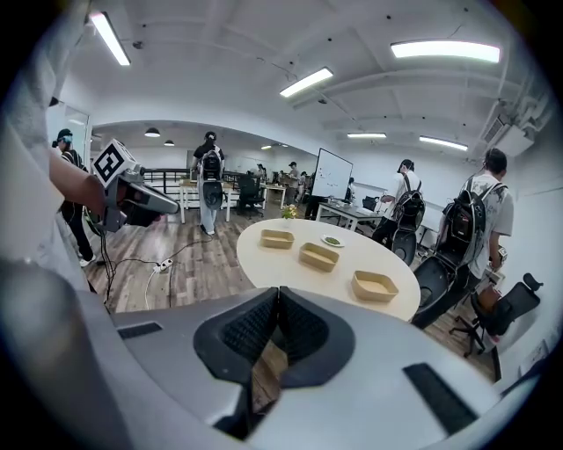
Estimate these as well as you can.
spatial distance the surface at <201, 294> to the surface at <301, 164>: 5.80 metres
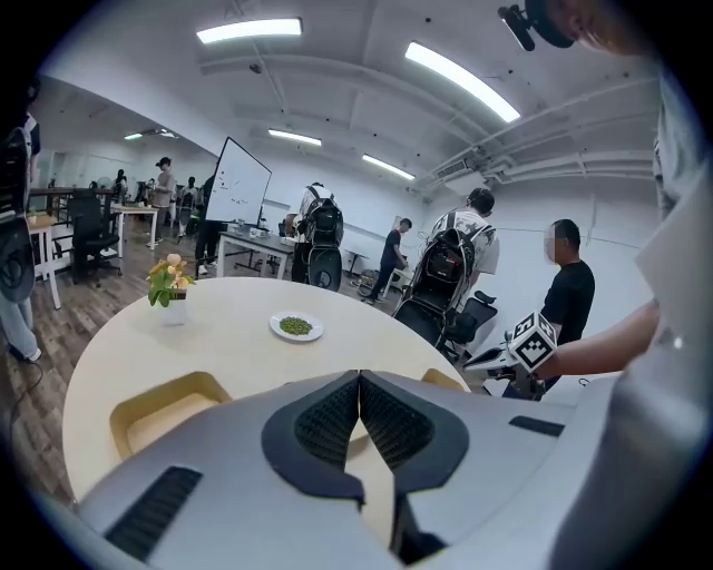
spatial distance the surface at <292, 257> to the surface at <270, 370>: 1.54 metres
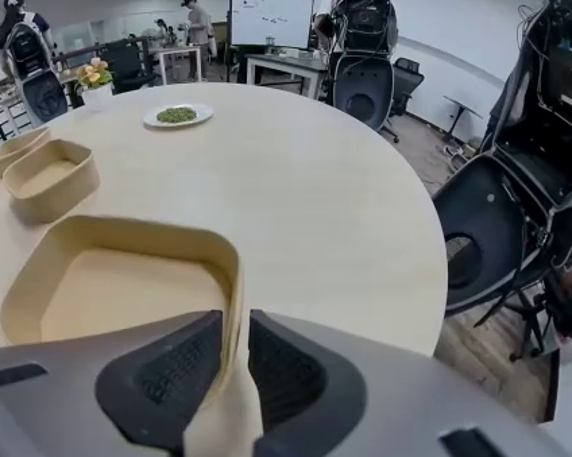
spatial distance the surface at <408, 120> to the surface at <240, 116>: 4.26 metres
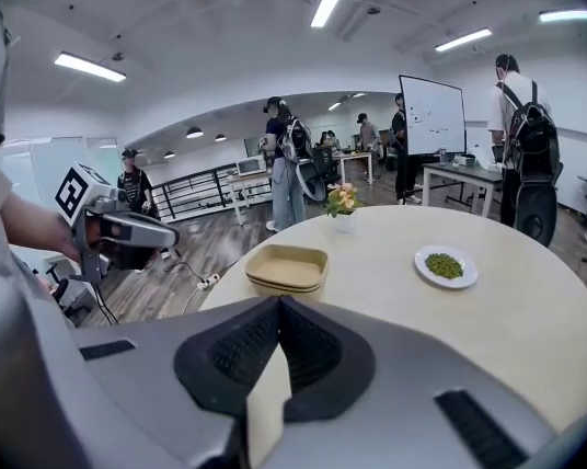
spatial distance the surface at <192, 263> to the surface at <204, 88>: 3.41 metres
